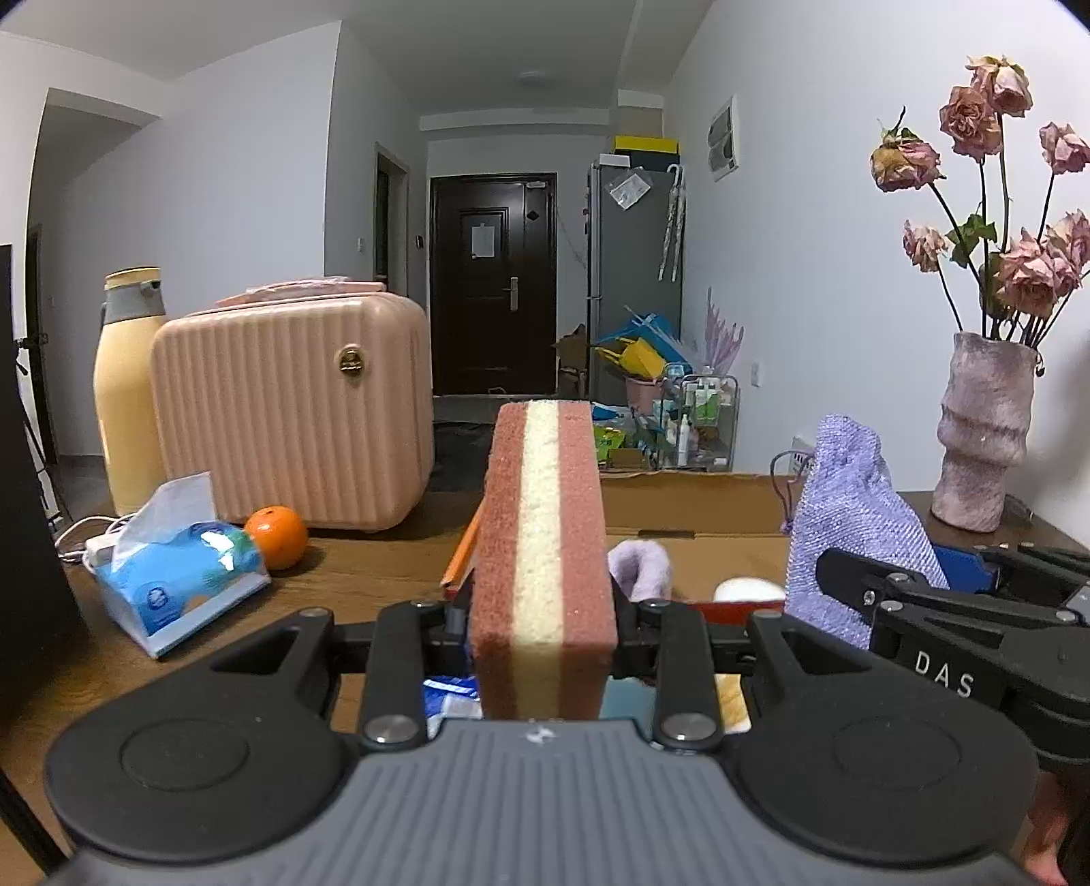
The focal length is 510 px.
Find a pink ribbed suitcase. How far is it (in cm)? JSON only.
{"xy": [297, 392], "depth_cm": 44.1}
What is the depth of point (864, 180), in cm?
94.3
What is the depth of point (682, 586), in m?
0.418
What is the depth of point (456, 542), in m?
0.499
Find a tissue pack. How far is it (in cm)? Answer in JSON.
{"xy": [172, 585], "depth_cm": 29.7}
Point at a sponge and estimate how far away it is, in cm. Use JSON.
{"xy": [543, 632], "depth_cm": 10.0}
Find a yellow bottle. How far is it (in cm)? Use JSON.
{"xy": [134, 315], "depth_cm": 45.3}
